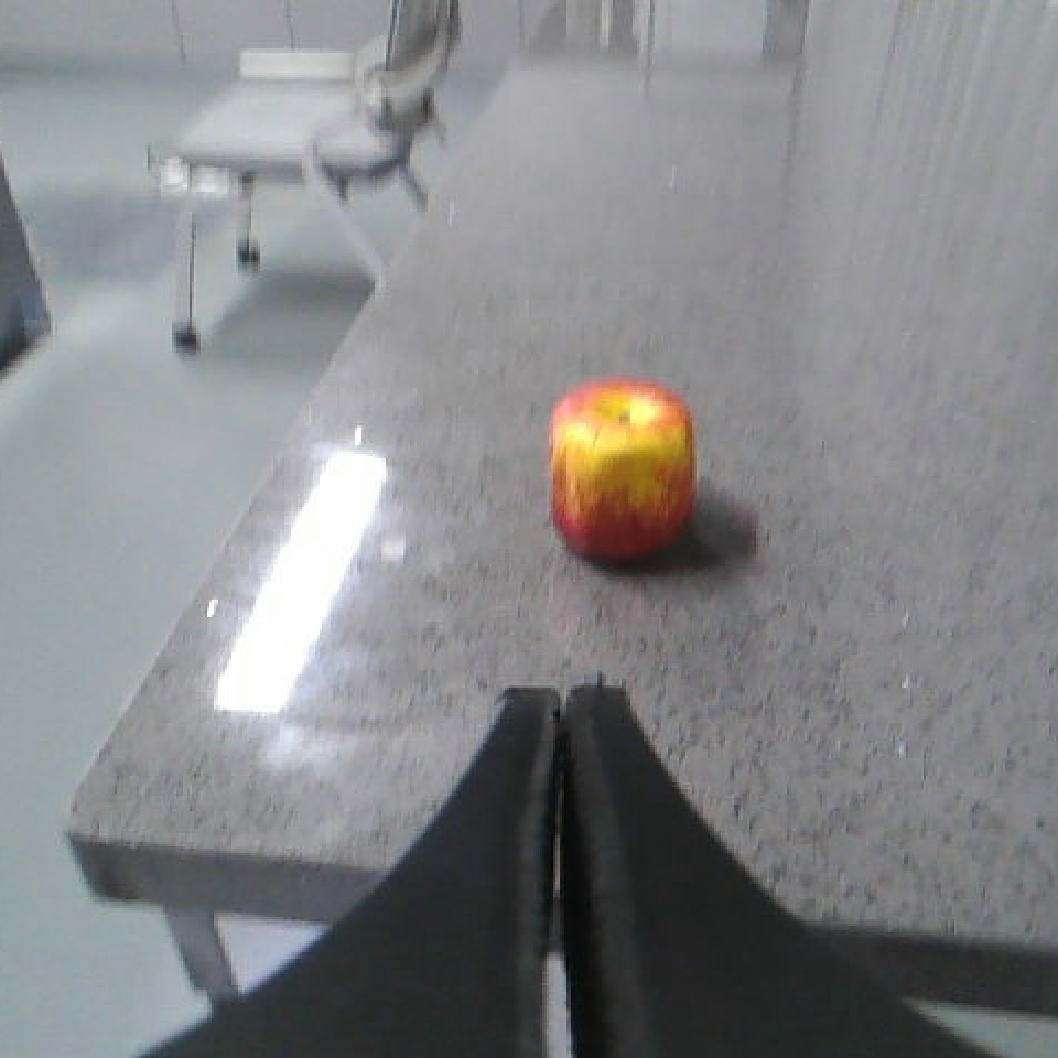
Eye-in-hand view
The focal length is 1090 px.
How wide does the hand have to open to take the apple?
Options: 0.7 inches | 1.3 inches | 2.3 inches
2.3 inches
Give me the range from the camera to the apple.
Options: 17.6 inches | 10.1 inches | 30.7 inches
17.6 inches
